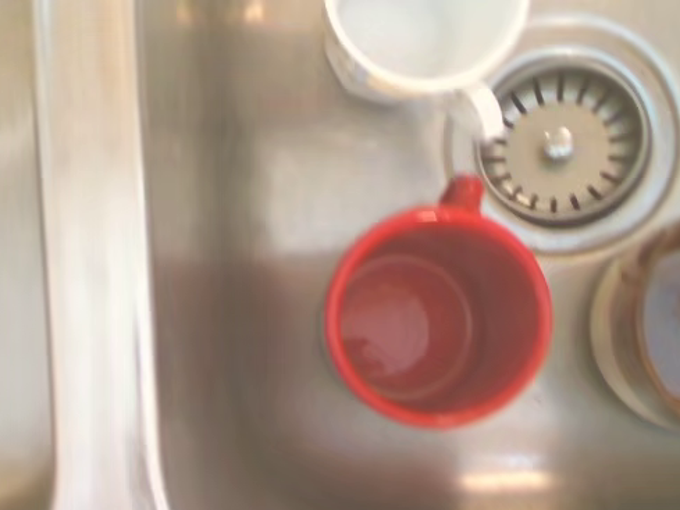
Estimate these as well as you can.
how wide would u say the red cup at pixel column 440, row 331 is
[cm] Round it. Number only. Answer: 9
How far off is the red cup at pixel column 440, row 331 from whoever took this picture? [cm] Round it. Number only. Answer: 42
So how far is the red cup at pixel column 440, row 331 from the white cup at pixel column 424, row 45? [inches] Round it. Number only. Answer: 5
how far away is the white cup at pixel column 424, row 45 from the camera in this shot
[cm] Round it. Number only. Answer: 40
